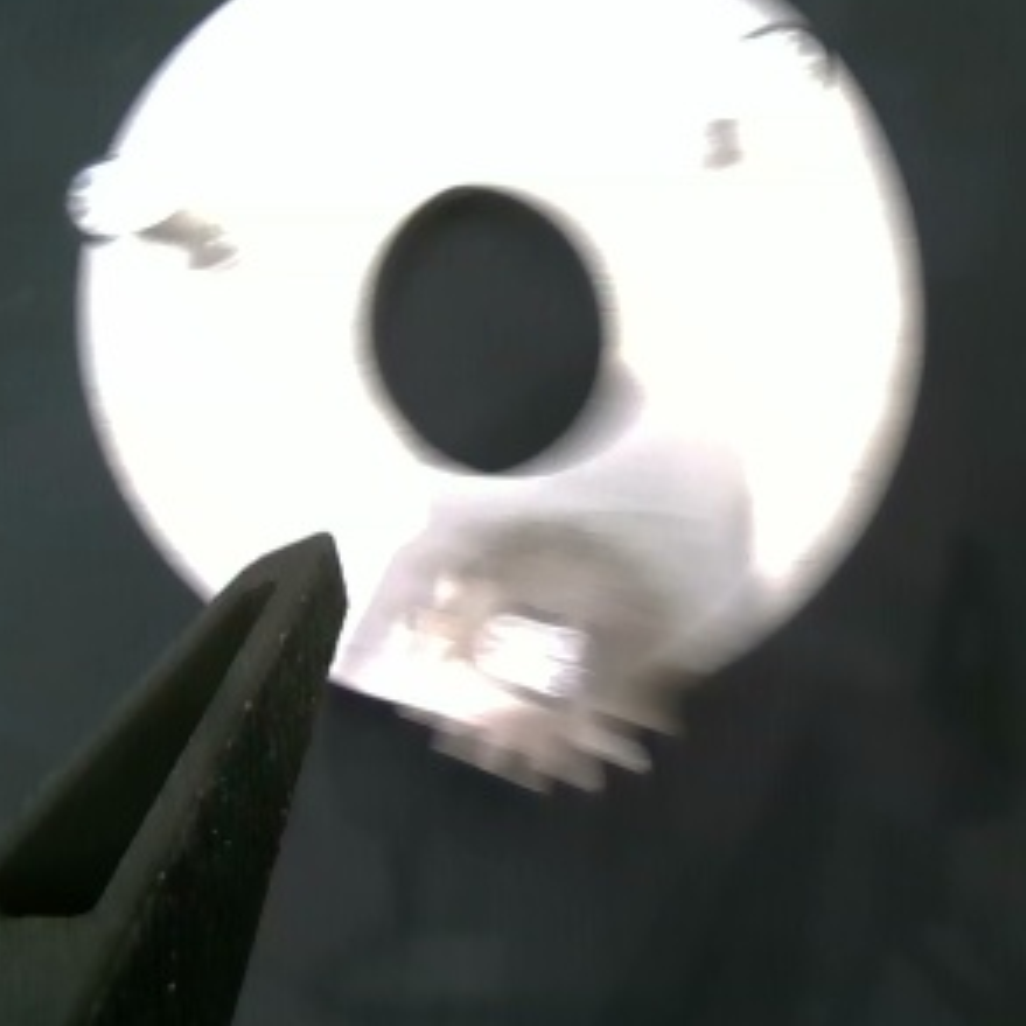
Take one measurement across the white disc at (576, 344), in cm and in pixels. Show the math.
Real size ≈ 14.2 cm
Edges: (85, 344), (915, 344)
Size in the image = 915 - 85 = 830 px
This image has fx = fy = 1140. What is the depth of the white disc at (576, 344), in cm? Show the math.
Depth = focal length * real size / size in the image = 1140 * 14.2 / 830 = 19.5 cm
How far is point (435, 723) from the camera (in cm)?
21.1
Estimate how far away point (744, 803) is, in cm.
21.4
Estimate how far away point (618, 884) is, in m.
0.216
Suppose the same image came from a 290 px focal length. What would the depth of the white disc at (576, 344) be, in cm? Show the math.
Depth = focal length * real size / size in the image = 290 * 14.2 / 830 = 5.0 cm
